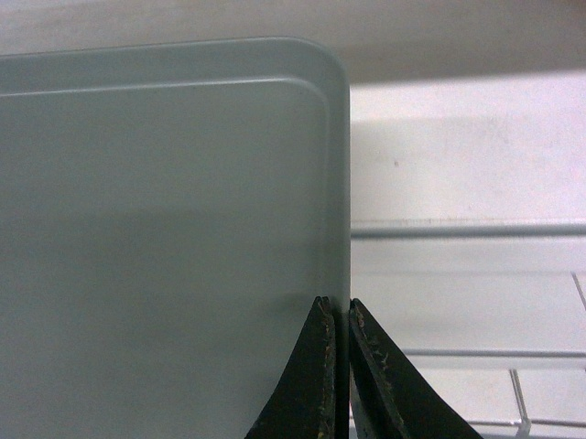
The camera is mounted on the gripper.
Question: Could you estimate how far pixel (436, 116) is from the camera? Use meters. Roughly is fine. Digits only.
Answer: 0.27

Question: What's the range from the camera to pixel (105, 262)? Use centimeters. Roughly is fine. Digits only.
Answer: 12

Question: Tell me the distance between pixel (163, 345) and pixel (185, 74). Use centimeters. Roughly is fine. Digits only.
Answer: 11

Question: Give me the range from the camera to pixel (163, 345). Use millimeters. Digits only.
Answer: 109

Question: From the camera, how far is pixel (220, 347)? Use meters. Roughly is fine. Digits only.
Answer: 0.11

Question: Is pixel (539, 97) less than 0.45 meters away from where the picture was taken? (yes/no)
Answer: Yes

